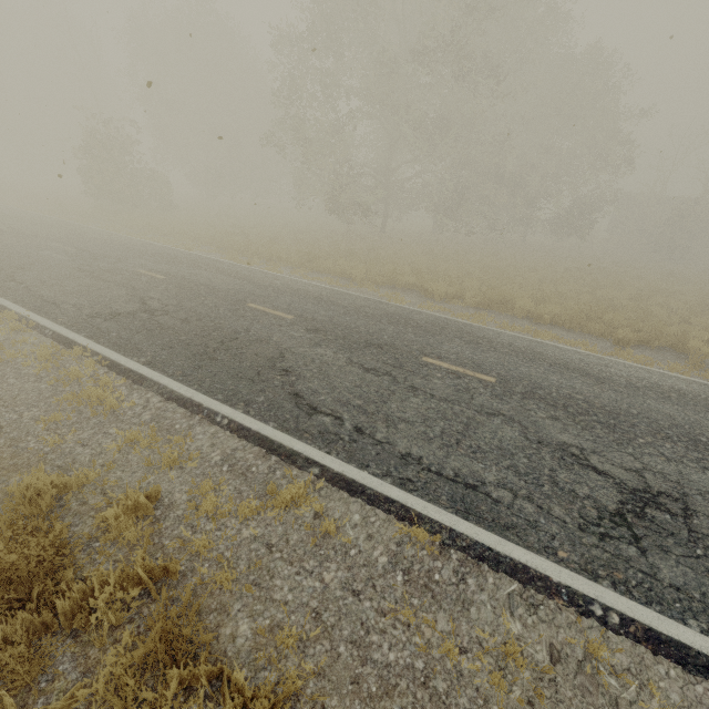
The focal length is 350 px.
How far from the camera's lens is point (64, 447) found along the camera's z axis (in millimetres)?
4664

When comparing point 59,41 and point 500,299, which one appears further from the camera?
point 59,41

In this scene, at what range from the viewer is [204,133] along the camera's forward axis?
32531 millimetres

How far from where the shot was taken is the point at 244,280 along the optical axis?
38.4 ft

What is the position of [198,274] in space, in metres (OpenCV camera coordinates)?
(-5.19, -2.68, 11.81)

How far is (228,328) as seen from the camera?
802 centimetres

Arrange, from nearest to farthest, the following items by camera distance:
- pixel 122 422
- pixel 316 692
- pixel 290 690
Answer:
pixel 290 690, pixel 316 692, pixel 122 422

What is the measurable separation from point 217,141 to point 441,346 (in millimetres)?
33530

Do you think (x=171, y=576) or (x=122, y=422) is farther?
(x=122, y=422)

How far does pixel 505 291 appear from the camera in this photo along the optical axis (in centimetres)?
1247

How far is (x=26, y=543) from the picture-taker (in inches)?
116

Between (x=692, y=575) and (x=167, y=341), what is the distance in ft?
27.9

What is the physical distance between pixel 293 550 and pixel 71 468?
2963 mm

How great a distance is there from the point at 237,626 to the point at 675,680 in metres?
3.68

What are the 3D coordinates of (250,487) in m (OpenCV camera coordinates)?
(-1.27, 1.64, 4.36)

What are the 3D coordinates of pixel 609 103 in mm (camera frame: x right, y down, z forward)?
(17614, -17308, 24453)

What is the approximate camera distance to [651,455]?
17.4 ft

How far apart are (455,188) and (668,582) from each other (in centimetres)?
2610

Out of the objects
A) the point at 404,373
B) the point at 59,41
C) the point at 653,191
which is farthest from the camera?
the point at 59,41

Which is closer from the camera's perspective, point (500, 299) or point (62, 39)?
point (500, 299)
